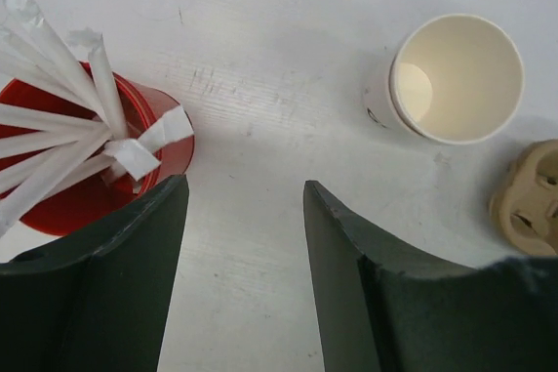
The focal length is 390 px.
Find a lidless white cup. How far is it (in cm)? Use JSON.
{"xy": [458, 79], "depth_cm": 30.8}
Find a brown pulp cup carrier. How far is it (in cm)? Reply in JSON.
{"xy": [543, 196], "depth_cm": 36.7}
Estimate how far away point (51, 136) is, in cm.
25.0
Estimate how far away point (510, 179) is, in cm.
32.9
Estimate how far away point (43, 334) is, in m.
0.06
